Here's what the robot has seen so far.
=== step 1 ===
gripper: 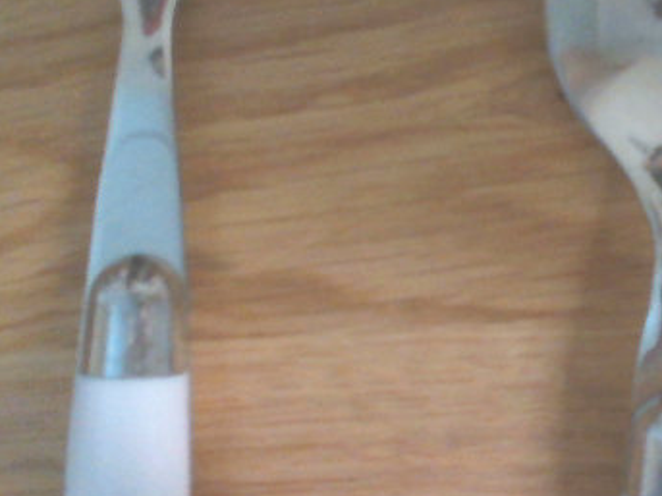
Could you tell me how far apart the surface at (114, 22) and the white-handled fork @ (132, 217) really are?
0.026 m
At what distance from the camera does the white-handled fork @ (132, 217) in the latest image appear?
0.144 m
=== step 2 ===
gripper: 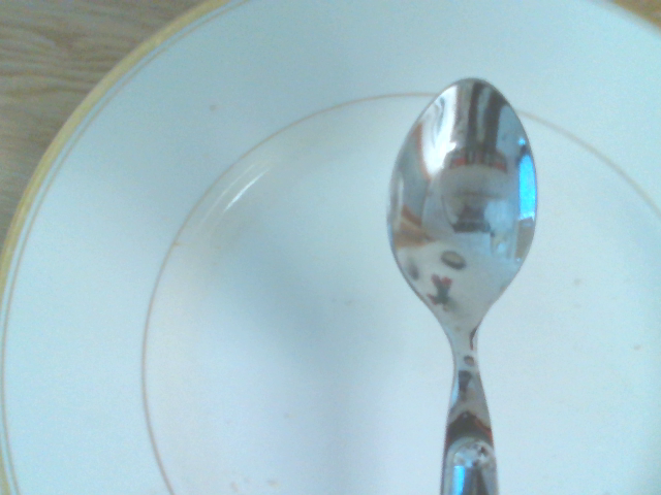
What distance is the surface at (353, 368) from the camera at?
0.190 m
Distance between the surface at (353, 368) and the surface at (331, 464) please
0.029 m
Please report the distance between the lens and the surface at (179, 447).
0.189 m
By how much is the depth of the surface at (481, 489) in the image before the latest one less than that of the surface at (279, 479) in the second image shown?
0.038 m
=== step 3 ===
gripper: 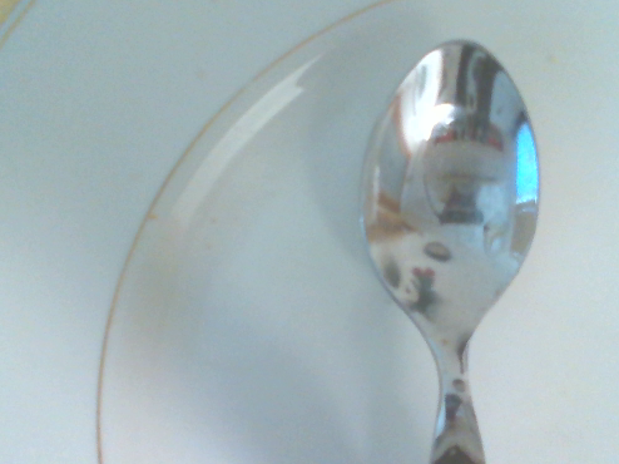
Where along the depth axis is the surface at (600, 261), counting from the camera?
0.155 m
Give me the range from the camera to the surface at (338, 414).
0.155 m
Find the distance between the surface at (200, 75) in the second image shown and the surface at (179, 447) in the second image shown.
0.113 m
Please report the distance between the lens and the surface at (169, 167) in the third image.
0.156 m
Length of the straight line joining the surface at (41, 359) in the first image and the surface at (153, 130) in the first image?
0.033 m
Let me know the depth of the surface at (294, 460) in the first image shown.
0.152 m
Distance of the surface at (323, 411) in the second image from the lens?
0.190 m
